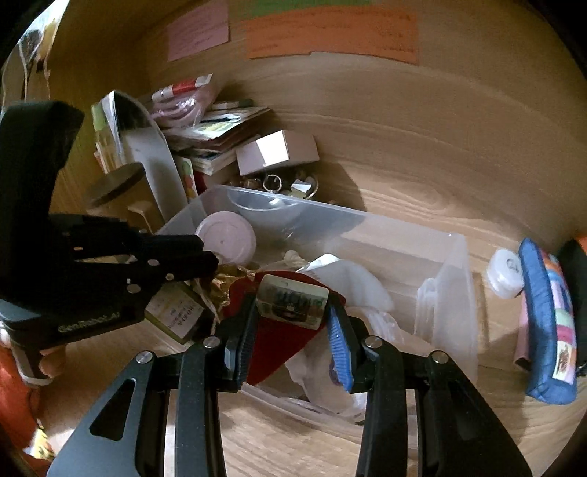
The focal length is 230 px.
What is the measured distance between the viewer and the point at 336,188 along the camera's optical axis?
28.8 centimetres

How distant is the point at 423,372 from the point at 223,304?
131mm

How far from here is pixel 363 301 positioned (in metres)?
0.14

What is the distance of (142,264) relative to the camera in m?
0.11

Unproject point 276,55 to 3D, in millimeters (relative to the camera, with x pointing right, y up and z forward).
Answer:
(-17, 229, 203)

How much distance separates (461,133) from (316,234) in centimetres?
19.5

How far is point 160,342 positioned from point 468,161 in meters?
0.37

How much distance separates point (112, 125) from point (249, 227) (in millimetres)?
183

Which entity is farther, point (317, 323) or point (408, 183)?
point (408, 183)

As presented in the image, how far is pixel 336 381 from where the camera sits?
0.11 metres

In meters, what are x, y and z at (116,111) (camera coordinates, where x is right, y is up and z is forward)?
(-0.163, 0.126, 0.139)

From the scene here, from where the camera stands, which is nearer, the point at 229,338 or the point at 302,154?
the point at 229,338

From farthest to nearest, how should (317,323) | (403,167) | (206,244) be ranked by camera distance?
1. (403,167)
2. (206,244)
3. (317,323)

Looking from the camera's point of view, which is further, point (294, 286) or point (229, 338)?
point (294, 286)

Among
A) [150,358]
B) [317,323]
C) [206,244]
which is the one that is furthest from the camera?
[206,244]

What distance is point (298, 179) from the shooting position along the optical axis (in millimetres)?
256

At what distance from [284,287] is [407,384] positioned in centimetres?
7.3

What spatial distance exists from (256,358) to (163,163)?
0.24 meters

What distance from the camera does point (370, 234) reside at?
0.19m

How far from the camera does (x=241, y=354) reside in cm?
7.6

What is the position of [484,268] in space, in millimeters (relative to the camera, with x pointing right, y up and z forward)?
(251, -30, 212)

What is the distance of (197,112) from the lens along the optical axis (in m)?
0.21

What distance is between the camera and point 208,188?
24.9 centimetres
